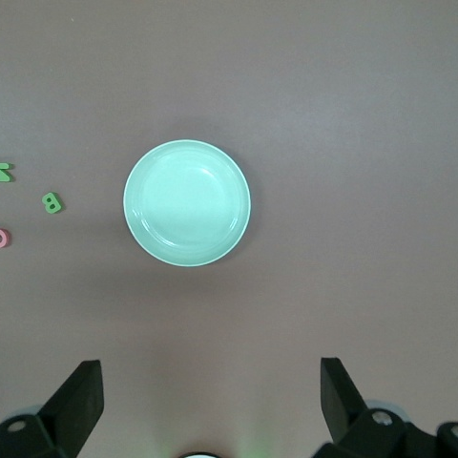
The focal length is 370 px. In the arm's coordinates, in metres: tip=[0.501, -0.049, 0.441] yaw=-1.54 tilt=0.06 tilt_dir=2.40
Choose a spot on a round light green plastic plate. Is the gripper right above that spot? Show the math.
Round light green plastic plate: at (188, 202)
Spot straight below the gripper: (238, 225)
Gap right in the image: about -0.080 m
Gap up in the image: about 0.034 m
Image right, in the arm's axes = (cos(yaw), sin(yaw)) = (cos(-1.54), sin(-1.54)) = (0.031, -1.000)
Image up, in the arm's axes = (-sin(yaw), cos(yaw)) = (1.000, 0.031)
Move = gap right * image right + gap up * image up = -0.080 * (0.031, -1.000) + 0.034 * (1.000, 0.031) = (0.032, 0.081) m
New position = tip + move = (0.501, -0.049) + (0.032, 0.081) = (0.533, 0.032) m
Distance to move = sqrt(0.032^2 + 0.081^2) = 0.087 m
Lined up (within 0.02 m)? 0.087 >= 0.02, so no
